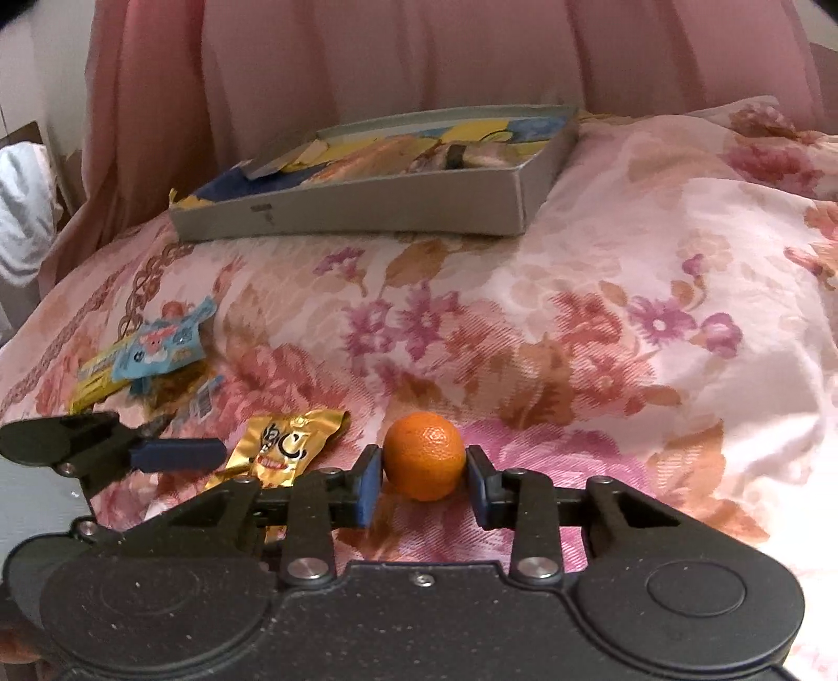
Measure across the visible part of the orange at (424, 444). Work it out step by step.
True span ≈ 3.2 cm
Endpoints: (424, 412), (424, 501)
Span in the image = 501 − 412 = 89 px
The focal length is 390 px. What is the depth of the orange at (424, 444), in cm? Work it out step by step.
Depth = focal length × true span / span in the image = 390 × 3.2 / 89 = 14.0 cm
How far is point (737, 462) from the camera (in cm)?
12.9
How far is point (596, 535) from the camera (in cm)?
7.5
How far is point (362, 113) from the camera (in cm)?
52.3
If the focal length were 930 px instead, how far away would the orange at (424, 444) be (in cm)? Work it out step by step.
Depth = focal length × true span / span in the image = 930 × 3.2 / 89 = 33.4 cm
